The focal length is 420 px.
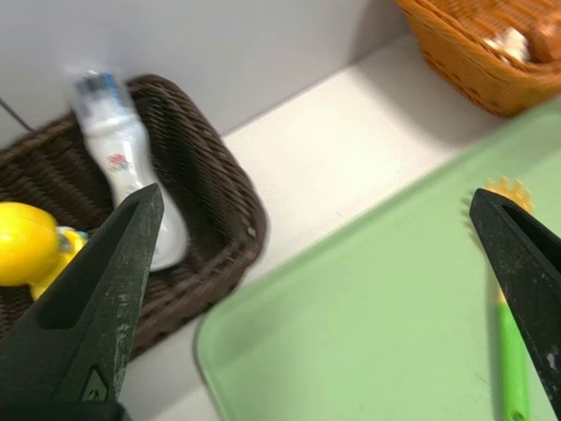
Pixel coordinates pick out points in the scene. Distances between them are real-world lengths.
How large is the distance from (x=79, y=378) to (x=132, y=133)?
26.2cm

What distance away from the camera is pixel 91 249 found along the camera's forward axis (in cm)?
9.1

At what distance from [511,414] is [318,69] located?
34.3cm

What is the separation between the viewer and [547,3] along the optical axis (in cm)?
43.0

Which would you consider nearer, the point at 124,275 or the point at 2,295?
the point at 124,275

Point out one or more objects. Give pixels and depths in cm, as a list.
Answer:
- dark brown woven basket [222,190]: 29.0 cm
- white bottle [120,151]: 30.3 cm

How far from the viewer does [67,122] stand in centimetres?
33.2

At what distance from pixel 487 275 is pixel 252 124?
26.6 cm

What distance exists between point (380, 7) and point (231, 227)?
27.5 cm

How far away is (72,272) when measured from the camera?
0.280 ft

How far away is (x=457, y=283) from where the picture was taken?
1.008 ft

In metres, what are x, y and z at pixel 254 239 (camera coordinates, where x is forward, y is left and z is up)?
(0.251, 0.015, -0.017)

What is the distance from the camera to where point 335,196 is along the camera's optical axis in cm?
37.3

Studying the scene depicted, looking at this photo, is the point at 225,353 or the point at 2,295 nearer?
the point at 225,353

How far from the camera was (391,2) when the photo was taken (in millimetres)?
418

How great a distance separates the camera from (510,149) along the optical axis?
0.356 metres

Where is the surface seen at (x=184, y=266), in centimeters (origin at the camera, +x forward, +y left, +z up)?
(35.5, 8.1, -4.7)

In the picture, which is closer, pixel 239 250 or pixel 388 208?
pixel 239 250
